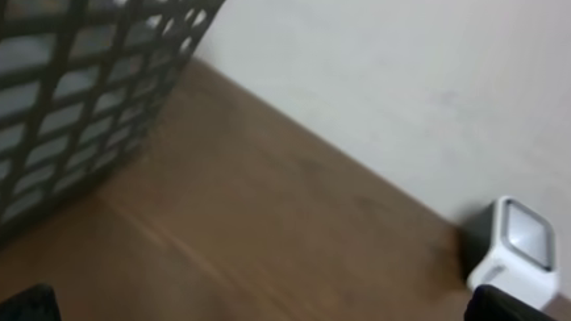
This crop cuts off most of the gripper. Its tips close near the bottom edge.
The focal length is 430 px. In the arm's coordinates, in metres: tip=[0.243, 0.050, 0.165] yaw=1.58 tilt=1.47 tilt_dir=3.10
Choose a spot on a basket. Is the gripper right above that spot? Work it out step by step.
Basket: pixel (21, 29)
Where the gripper would land: below the image
Error right in the image ≈ -0.088 m
Error up in the image ≈ 0.079 m
Image right, in the arm's axes = (cos(yaw), sin(yaw)) = (cos(1.58), sin(1.58)) = (-0.009, 1.000)
Image up, in the arm's axes = (-sin(yaw), cos(yaw)) = (-1.000, -0.009)
Move = error right × image right + error up × image up = -0.088 × (-0.009, 1.000) + 0.079 × (-1.000, -0.009) = (-0.078, -0.089) m
New position = tip + move = (0.243, 0.050) + (-0.078, -0.089) = (0.165, -0.039) m
Length of the move = √((-0.078)² + (-0.089)²) = 0.118 m
Lined up (within 0.02 m)? 0.118 ≥ 0.02, so no
